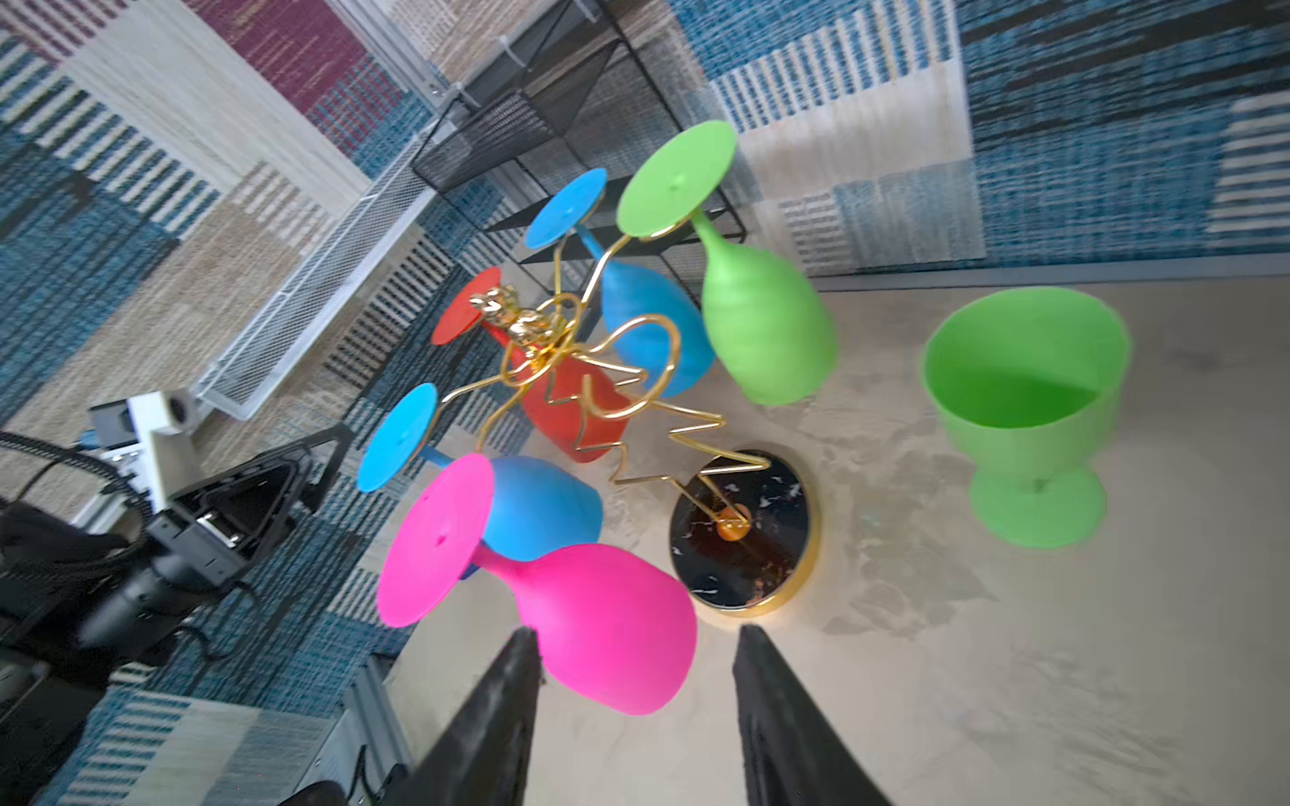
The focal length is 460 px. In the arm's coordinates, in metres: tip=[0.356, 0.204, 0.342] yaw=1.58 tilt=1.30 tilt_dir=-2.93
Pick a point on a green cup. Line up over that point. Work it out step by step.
Green cup: at (1028, 356)
Spot straight below the gripper: (932, 795)
Gap right in the image: about 0.149 m
Gap up in the image: about 0.172 m
Image right, in the arm's axes = (cos(yaw), sin(yaw)) = (cos(1.58), sin(1.58)) = (-0.009, 1.000)
Image up, in the arm's axes = (-sin(yaw), cos(yaw)) = (-1.000, -0.009)
Move = gap right * image right + gap up * image up = 0.149 * (-0.009, 1.000) + 0.172 * (-1.000, -0.009) = (-0.173, 0.147) m
Goal = tip + move = (0.356, 0.204) + (-0.173, 0.147) = (0.183, 0.351) m
Distance to move = sqrt((-0.173)^2 + 0.147^2) = 0.227 m
Lined up before moving (within 0.02 m)? 0.227 >= 0.02, so no
